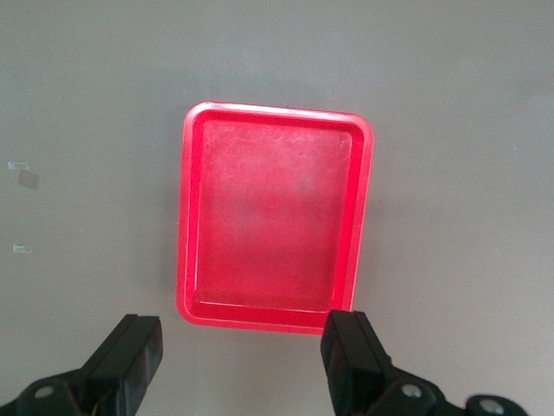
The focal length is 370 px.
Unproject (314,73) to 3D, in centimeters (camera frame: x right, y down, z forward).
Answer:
(5.4, -19.2, 52.5)

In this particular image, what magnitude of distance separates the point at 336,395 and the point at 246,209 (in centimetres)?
41.7

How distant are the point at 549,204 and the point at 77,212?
71.8 centimetres

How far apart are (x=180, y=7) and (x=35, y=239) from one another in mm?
412

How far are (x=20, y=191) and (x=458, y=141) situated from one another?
661mm

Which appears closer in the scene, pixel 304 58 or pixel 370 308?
pixel 304 58

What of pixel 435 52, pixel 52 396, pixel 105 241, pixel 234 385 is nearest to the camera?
pixel 52 396

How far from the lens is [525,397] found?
2.052ft

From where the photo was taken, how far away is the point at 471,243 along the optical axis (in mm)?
574

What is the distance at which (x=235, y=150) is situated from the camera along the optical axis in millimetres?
544

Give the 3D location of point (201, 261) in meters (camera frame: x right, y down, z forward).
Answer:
(-0.117, 0.082, 0.575)

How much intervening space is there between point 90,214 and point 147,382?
0.466 m

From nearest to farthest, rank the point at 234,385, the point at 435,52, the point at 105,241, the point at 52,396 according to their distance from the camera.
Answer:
the point at 52,396, the point at 435,52, the point at 105,241, the point at 234,385

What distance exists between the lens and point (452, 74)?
526 mm

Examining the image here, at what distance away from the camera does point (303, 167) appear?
0.549 m

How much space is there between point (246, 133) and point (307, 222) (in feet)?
0.527

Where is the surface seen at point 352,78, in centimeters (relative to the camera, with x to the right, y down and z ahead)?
(10.7, -18.5, 52.6)

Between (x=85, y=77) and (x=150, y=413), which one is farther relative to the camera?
(x=150, y=413)

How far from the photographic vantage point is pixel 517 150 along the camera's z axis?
54.8cm

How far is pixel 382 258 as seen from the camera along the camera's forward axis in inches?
22.73

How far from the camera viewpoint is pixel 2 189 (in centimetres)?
55.1

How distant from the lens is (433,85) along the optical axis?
1.736 feet

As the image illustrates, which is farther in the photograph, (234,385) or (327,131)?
(234,385)
